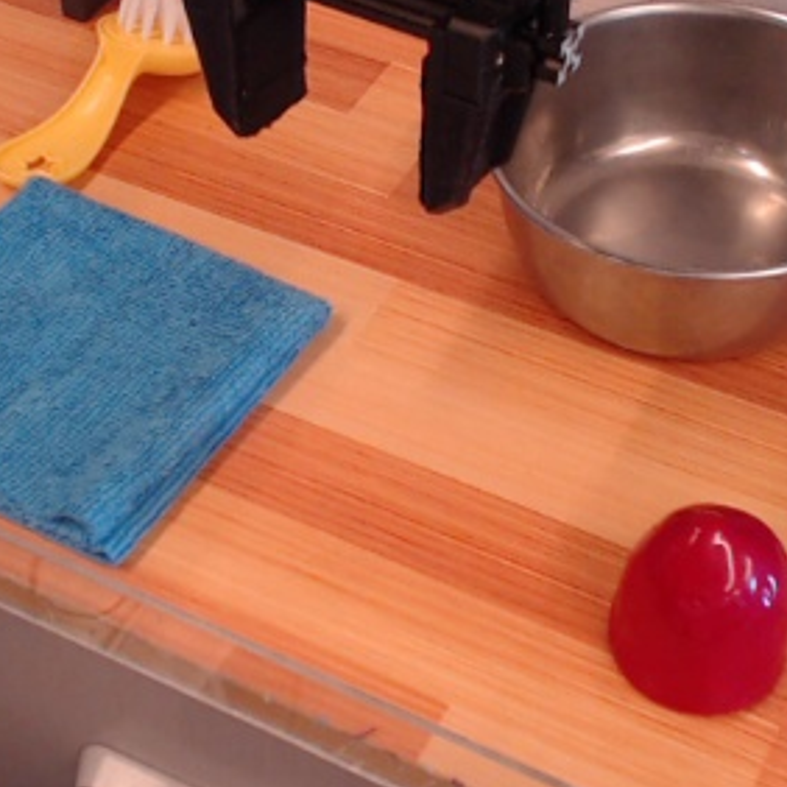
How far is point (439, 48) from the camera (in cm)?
34.6
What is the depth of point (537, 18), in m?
0.344
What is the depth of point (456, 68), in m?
0.346
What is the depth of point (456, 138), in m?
0.358
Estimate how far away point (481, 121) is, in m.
0.353
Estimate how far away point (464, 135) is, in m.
0.356
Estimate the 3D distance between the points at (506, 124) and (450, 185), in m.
0.023
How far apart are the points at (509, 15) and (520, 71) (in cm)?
1.4
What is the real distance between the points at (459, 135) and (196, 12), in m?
0.068
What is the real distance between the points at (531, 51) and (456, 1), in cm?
2.0
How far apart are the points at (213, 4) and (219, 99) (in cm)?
2.6
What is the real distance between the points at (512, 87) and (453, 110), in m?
0.014
